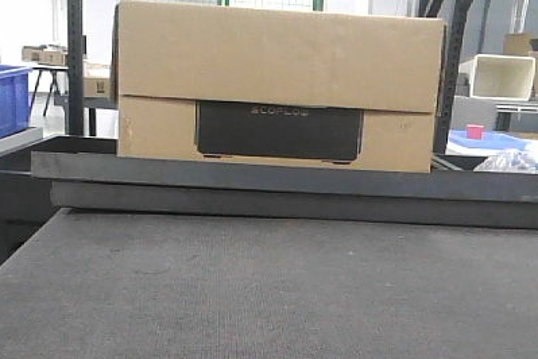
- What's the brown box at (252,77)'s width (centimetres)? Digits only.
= 21.6
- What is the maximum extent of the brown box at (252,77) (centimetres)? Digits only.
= 46.1
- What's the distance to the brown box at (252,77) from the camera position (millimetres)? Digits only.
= 956
